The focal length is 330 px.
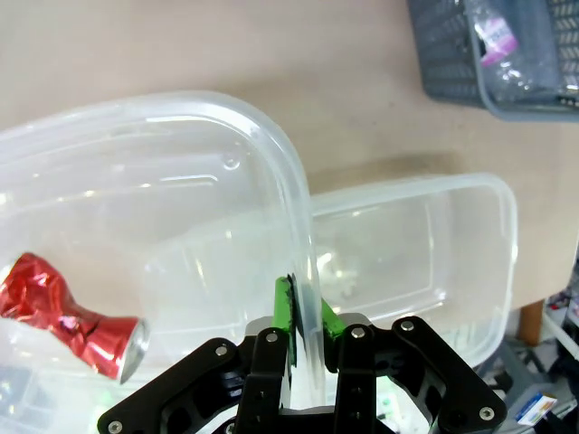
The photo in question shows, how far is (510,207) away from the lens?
22.8 cm

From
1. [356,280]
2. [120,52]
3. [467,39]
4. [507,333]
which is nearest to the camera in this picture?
[467,39]

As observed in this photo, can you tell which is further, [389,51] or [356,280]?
[356,280]

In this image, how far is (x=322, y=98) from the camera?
0.29 m

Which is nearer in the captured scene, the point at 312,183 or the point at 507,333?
the point at 312,183

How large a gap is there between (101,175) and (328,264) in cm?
25.1

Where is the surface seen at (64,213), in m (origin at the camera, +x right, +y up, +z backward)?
(-0.234, 0.010, -0.285)

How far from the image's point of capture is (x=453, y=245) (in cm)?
34.7

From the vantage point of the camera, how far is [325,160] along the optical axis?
0.31 meters

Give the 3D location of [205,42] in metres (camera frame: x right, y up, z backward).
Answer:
(-0.080, 0.173, -0.272)

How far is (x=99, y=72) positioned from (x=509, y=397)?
1.89 metres

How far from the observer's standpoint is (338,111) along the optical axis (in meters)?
0.30

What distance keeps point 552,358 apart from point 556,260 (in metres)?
1.93

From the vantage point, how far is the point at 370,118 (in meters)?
0.30

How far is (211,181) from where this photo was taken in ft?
0.96

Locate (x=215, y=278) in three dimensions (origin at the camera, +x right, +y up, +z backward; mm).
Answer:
(-77, -56, -333)

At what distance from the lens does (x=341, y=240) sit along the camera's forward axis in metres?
0.34

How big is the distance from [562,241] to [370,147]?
324 millimetres

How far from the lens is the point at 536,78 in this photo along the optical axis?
0.877 ft

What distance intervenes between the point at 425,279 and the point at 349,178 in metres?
0.15

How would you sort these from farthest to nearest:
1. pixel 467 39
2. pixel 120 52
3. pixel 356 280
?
pixel 356 280
pixel 120 52
pixel 467 39

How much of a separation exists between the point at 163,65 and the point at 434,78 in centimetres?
25.5

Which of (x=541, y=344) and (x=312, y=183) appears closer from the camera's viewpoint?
(x=312, y=183)
